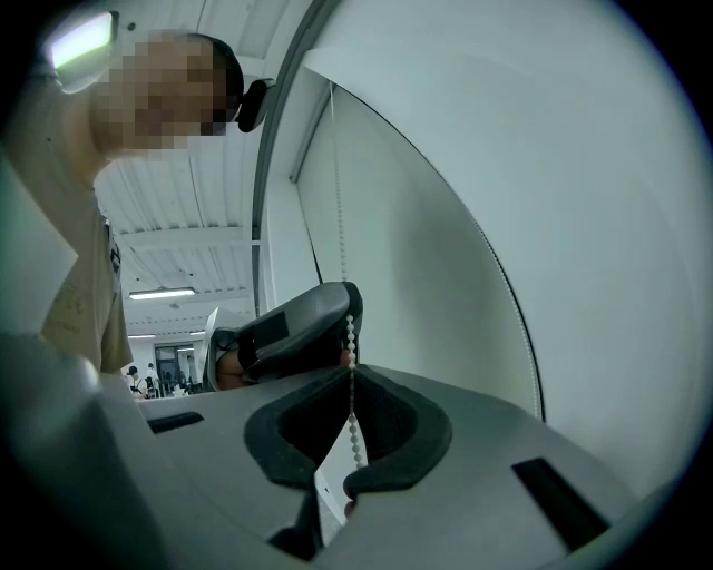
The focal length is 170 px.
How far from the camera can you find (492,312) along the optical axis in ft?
0.814

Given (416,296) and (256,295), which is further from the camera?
(256,295)

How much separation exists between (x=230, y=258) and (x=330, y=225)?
2.276 meters

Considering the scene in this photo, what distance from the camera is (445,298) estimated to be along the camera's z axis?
32.8cm

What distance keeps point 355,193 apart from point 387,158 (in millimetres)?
170

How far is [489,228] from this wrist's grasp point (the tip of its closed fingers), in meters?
0.320

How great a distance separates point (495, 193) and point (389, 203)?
0.893 ft

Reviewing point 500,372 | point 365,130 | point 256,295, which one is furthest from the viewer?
point 256,295

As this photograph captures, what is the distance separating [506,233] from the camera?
220mm

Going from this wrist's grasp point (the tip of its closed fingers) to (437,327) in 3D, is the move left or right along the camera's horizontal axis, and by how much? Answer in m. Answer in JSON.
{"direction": "right", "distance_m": 0.191}

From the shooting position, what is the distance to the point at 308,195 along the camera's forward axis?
3.129 feet

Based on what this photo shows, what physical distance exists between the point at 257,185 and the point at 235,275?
75.66 inches

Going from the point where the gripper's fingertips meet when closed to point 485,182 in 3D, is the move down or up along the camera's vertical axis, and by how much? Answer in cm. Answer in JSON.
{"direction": "up", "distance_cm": 23.7}

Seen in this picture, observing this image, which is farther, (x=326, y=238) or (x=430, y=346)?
(x=326, y=238)

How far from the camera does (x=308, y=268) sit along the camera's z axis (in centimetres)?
89.2

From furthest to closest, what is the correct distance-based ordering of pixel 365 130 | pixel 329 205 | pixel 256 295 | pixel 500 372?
pixel 256 295
pixel 329 205
pixel 365 130
pixel 500 372

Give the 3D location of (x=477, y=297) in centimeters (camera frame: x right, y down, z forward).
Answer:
(23.2, 2.9, 27.3)

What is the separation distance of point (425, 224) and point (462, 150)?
0.179 metres

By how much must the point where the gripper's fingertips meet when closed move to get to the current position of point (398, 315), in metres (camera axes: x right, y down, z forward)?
(0.125, 0.036, 0.329)

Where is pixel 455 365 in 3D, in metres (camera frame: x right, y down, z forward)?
(0.213, 0.176, 0.301)

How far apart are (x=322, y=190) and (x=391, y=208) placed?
511mm

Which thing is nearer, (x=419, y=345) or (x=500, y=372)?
(x=500, y=372)

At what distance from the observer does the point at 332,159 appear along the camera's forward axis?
0.691 meters

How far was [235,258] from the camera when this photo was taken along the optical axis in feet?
7.320

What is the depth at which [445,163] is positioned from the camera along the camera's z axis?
0.292 m

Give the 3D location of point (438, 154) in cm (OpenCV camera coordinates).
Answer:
(19.0, -28.8, 29.9)

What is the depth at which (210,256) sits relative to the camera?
195.6 cm
